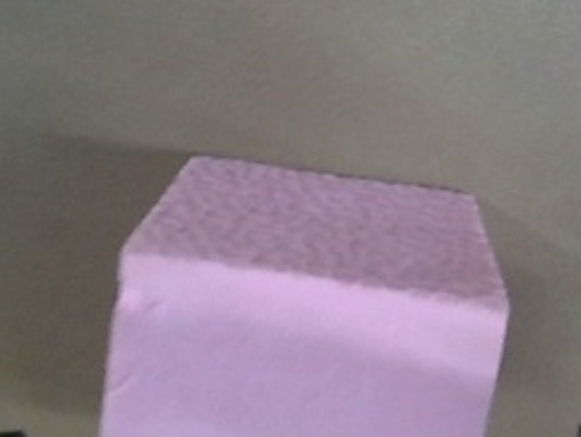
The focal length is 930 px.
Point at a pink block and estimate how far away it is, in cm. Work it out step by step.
Pixel: (310, 320)
Edge pixels: (110, 374), (483, 427)
Apparent span = √((483 − 110)² + (427 − 374)²) = 377 px
Actual span ≈ 5.7 cm
Depth = focal length × actual span / apparent span = 930 × 5.7 / 377 = 14.1 cm
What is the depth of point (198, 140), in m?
0.196
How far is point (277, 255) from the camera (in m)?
0.147
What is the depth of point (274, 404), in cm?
14.1
